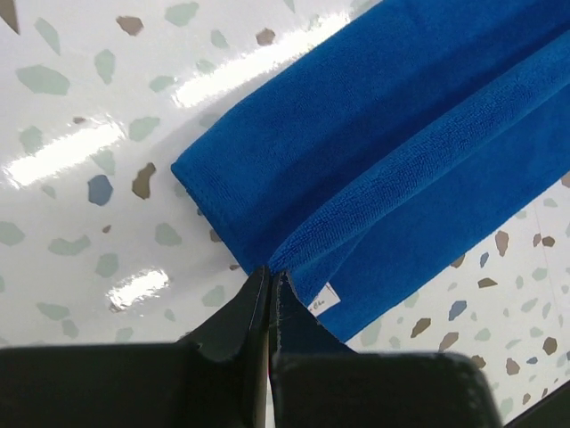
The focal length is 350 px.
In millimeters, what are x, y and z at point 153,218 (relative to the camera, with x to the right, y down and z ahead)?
(-74, 1, 187)

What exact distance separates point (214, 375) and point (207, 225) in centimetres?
15.7

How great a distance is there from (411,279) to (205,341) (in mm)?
188

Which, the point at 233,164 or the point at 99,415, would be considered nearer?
the point at 99,415

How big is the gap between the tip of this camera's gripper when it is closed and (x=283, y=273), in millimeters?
16

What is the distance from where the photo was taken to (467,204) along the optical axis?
0.23 m

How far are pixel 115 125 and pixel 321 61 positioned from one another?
0.368ft

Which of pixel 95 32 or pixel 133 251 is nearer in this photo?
pixel 95 32

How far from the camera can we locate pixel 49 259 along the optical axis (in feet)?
0.58

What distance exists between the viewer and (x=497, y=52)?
208 mm

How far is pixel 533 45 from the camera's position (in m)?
0.21

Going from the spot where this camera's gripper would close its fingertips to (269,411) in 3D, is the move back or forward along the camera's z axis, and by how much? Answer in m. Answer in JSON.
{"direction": "back", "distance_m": 0.091}

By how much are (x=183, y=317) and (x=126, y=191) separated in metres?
0.08

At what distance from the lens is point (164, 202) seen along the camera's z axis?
186mm

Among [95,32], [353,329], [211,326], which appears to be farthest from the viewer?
[353,329]

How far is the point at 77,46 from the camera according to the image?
161 mm

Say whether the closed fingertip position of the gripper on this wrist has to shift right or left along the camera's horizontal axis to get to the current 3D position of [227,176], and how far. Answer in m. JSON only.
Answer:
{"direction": "left", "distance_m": 0.025}

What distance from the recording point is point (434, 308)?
25.2 centimetres

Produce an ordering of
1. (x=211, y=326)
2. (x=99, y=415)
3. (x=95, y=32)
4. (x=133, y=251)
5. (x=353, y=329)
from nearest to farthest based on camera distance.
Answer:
(x=99, y=415) → (x=211, y=326) → (x=95, y=32) → (x=133, y=251) → (x=353, y=329)

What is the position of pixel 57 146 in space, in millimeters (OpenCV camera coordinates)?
(-114, -34, 167)

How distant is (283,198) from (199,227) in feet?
0.16

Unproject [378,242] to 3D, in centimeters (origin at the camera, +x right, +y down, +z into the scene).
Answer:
(5.5, 1.6, 21.5)

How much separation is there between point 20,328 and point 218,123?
5.90 inches

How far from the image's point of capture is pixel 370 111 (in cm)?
19.9

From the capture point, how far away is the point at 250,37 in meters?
0.18

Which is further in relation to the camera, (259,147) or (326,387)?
(259,147)

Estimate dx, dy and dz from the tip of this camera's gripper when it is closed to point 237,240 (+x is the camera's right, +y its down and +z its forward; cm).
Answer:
(-2.1, -1.1, 4.4)
